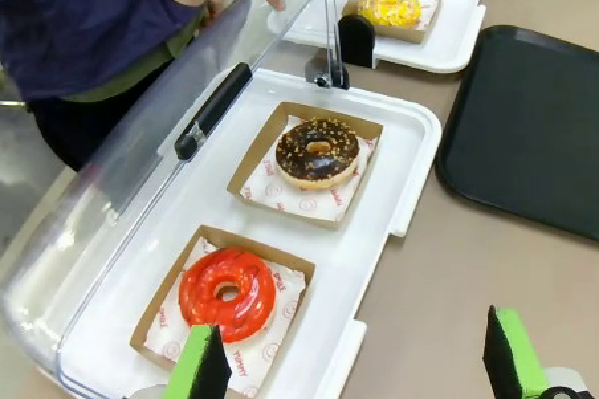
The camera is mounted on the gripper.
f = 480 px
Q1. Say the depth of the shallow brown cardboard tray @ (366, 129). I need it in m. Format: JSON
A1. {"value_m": 0.556}

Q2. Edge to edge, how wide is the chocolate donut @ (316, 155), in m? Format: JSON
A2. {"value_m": 0.092}

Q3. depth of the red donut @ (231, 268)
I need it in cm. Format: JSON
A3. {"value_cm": 44.3}

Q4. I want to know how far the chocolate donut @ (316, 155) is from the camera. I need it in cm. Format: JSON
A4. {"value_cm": 52.9}

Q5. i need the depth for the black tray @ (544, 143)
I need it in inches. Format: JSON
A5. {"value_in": 21.7}

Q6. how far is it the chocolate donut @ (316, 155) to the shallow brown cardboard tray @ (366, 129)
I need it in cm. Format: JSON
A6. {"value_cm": 7.3}

